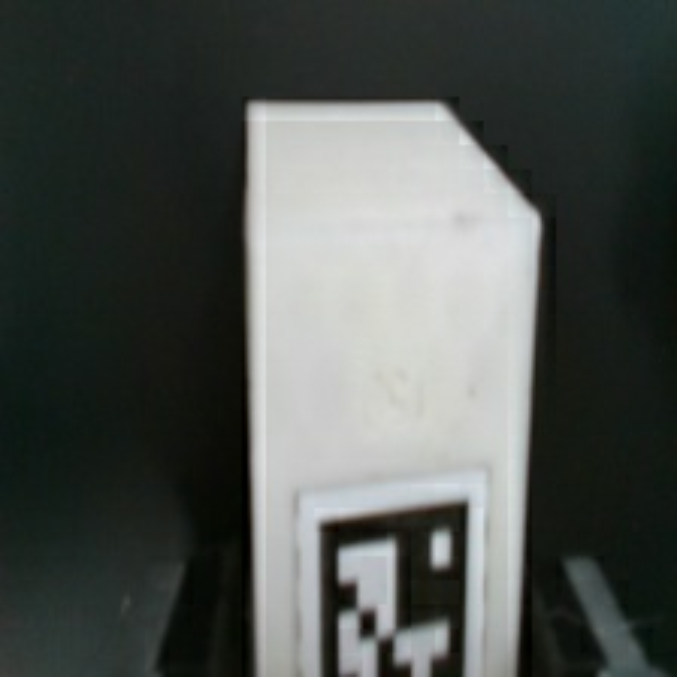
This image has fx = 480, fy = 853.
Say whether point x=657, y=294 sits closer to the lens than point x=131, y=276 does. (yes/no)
no
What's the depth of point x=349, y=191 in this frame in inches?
2.3
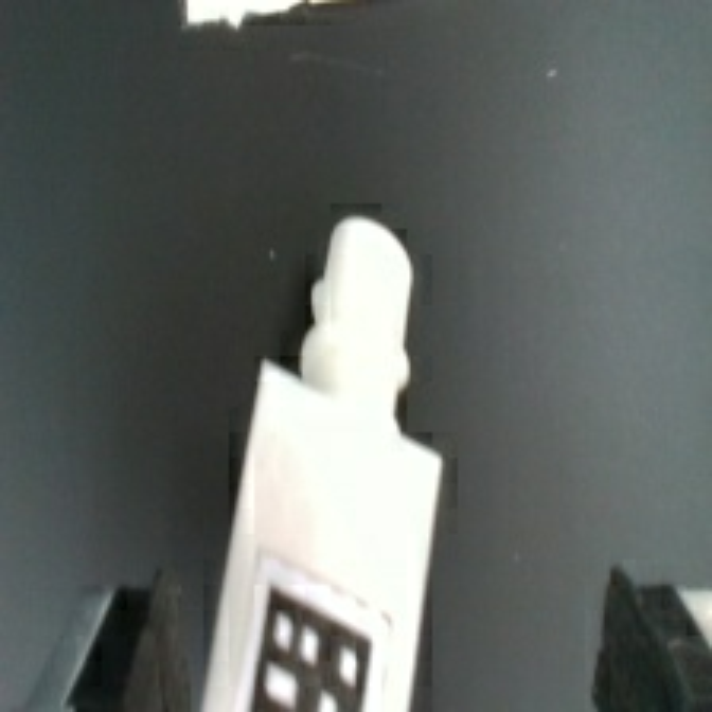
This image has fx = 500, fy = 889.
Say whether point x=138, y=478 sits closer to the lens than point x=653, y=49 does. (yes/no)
yes
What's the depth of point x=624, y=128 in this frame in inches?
5.5
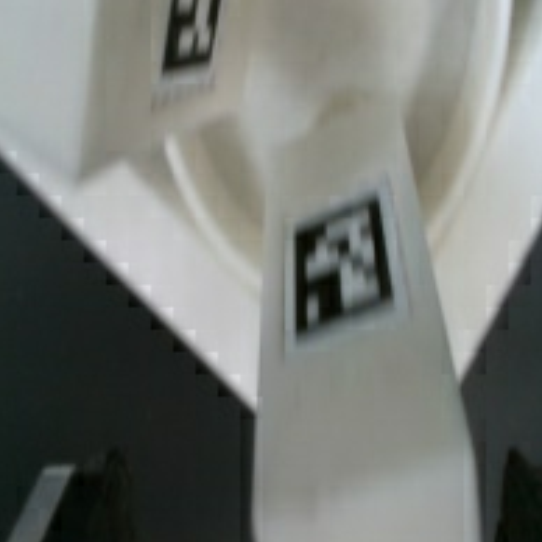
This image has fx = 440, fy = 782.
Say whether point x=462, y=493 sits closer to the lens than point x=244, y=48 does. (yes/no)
yes
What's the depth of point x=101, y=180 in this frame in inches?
5.6
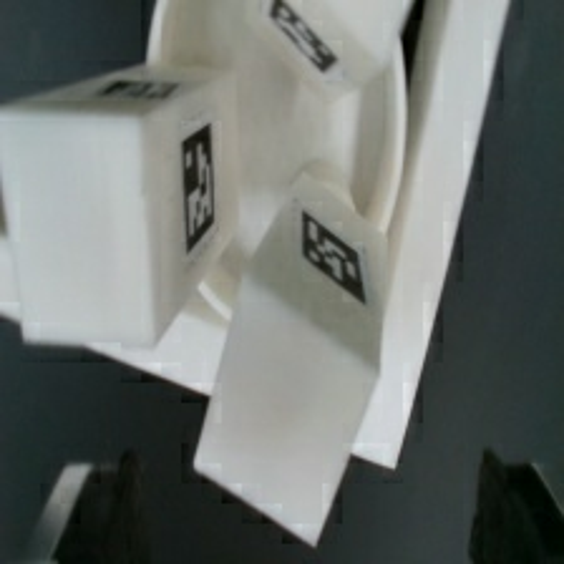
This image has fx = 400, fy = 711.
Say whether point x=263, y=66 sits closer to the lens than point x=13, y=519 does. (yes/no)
yes
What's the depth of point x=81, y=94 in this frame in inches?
4.3
